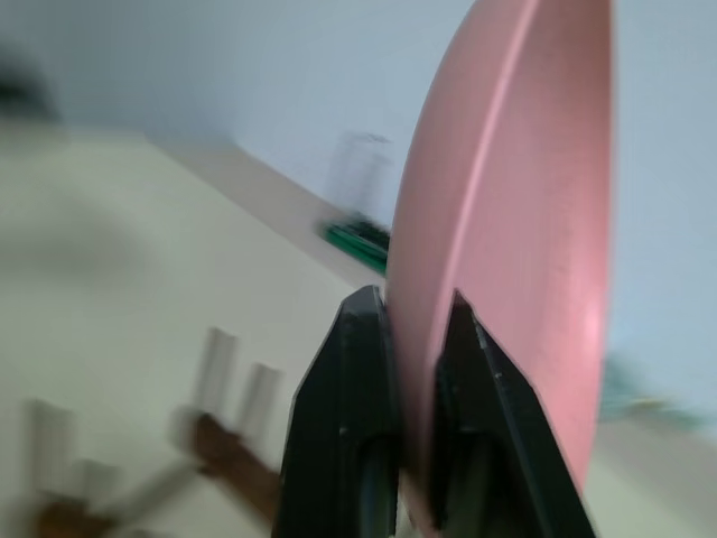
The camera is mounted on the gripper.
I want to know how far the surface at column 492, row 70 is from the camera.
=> The surface at column 492, row 70 sits 68 mm from the camera.
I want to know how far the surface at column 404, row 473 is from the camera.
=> The camera is separated from the surface at column 404, row 473 by 66 mm.
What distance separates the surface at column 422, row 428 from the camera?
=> The depth of the surface at column 422, row 428 is 65 mm.
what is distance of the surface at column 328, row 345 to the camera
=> The distance from the camera to the surface at column 328, row 345 comes out to 67 mm.
